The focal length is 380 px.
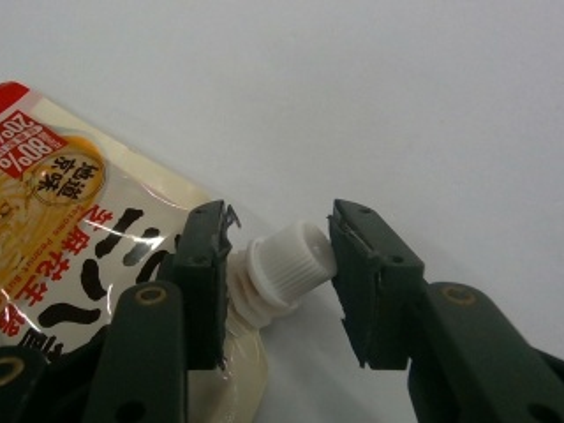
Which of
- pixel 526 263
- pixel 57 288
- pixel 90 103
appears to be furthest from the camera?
pixel 90 103

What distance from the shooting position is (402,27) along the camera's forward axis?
0.172 metres

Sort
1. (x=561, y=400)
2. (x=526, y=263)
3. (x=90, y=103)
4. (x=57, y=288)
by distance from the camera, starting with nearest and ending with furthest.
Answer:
1. (x=561, y=400)
2. (x=57, y=288)
3. (x=526, y=263)
4. (x=90, y=103)

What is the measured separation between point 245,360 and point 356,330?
0.046 m

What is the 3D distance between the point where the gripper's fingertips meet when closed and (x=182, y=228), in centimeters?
3.1

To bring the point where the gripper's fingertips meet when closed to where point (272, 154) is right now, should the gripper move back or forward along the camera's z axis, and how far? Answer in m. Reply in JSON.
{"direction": "forward", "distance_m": 0.034}

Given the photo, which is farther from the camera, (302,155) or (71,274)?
(302,155)

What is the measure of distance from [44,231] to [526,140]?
17.2 centimetres

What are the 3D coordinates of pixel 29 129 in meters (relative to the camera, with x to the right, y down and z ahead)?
(-0.095, -0.031, 0.136)

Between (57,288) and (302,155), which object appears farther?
(302,155)

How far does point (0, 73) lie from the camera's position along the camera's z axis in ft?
0.523

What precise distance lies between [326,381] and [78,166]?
0.355 ft

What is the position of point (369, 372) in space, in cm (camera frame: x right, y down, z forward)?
(2.6, 4.9, 11.9)

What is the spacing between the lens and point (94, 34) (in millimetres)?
168

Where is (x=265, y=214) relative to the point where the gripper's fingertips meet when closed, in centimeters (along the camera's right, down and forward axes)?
(-0.4, -0.5, 2.5)

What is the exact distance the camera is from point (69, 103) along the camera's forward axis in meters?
0.155

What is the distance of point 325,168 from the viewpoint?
5.69 inches

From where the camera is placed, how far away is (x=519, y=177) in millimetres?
145

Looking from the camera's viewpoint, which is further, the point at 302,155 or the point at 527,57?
the point at 527,57

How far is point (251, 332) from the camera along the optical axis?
0.108 metres

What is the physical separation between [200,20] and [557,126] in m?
0.153

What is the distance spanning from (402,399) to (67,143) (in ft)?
0.461

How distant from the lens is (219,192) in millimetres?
141

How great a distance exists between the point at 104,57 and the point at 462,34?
0.156m

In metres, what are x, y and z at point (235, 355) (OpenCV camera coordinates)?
(-0.013, 0.041, 0.108)

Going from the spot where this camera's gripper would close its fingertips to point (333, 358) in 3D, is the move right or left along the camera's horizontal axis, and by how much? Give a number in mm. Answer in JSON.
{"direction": "right", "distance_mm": 18}

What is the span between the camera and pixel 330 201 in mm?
140
